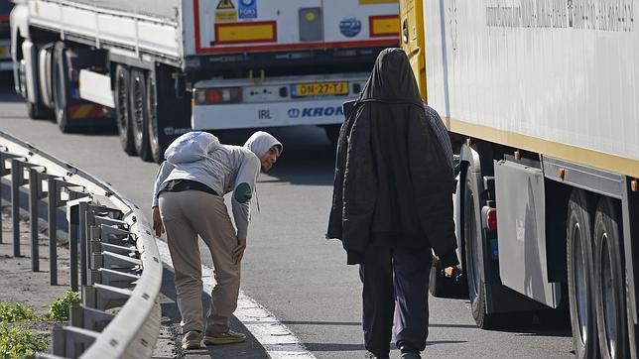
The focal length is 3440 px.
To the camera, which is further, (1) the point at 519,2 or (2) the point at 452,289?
(2) the point at 452,289

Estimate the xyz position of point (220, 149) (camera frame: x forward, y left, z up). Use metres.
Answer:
(19.36, 0.55, 0.17)

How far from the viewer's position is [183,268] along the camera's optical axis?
1939 cm

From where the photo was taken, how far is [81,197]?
2450 cm

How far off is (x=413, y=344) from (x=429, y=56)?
20.4 ft

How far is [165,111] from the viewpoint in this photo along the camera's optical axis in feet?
140

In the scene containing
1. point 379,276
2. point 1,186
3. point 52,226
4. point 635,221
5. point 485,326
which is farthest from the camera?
point 1,186

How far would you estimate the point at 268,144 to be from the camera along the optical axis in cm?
1930

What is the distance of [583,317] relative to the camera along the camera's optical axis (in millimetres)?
16906

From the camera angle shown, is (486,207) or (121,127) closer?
(486,207)

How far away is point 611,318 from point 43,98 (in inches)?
1669

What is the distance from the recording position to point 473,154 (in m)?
20.8

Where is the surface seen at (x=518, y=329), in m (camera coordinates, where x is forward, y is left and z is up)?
(20.30, -1.17, -0.89)

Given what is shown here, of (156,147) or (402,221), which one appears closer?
(402,221)

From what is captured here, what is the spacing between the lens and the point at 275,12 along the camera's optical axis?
3994 centimetres

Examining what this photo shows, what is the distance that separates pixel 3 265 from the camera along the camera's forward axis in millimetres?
26984

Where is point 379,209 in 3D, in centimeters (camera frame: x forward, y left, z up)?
(1677, -29, -15)

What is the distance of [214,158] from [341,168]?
2.43m

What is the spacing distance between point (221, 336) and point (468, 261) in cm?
236

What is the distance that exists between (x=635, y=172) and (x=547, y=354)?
4.60 m

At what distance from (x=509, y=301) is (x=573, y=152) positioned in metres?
4.12

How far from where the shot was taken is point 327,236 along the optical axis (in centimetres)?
1725

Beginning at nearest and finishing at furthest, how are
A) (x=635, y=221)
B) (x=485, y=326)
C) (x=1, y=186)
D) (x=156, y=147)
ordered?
1. (x=635, y=221)
2. (x=485, y=326)
3. (x=1, y=186)
4. (x=156, y=147)
